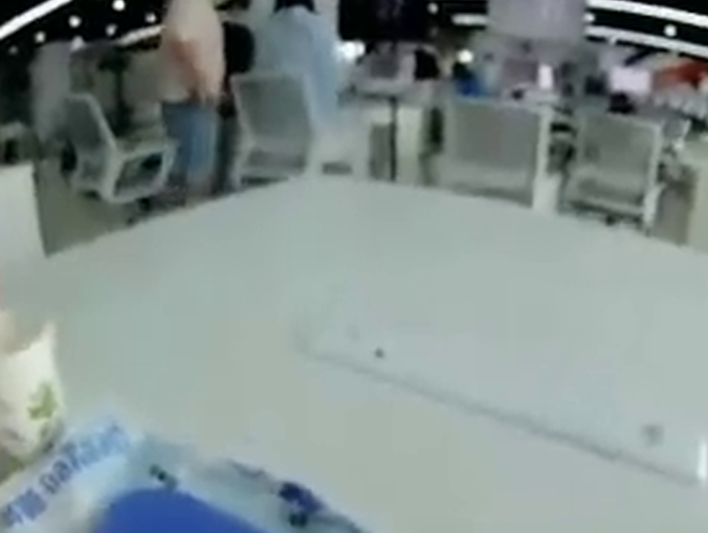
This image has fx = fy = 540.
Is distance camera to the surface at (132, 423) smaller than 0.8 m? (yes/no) yes
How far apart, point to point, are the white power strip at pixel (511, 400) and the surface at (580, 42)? around 3.14 m
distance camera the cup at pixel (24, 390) around 0.24 m
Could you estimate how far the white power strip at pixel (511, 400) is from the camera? around 0.34 m
